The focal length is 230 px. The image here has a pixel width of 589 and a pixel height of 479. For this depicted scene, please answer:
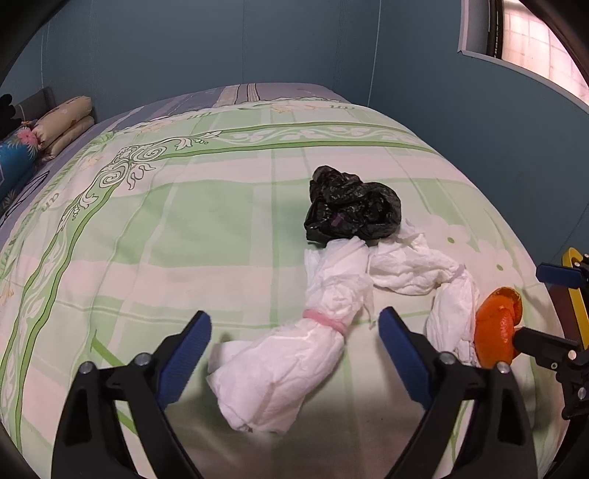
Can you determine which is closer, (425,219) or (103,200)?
(425,219)

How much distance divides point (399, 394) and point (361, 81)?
168.2cm

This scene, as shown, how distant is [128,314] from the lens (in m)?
0.138

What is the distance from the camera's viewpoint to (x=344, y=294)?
0.401ft

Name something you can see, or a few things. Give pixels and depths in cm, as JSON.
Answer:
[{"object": "bed", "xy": [166, 236], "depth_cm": 19.6}]

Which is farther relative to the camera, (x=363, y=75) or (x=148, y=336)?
(x=363, y=75)

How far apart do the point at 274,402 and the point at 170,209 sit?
218 millimetres

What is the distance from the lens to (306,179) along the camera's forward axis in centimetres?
25.6

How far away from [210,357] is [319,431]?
7.9 cm

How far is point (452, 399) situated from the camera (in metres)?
0.045

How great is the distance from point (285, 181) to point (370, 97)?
1.501 metres

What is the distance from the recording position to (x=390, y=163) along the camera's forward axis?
27.8 centimetres

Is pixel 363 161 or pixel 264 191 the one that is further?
pixel 363 161

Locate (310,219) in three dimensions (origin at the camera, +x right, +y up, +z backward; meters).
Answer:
(0.013, 0.026, -0.189)

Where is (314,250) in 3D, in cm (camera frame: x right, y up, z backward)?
(1.6, 0.0, -18.8)

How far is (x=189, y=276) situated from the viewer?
0.549 ft

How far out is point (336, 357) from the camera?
0.359ft

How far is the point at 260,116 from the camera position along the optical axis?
1.348ft
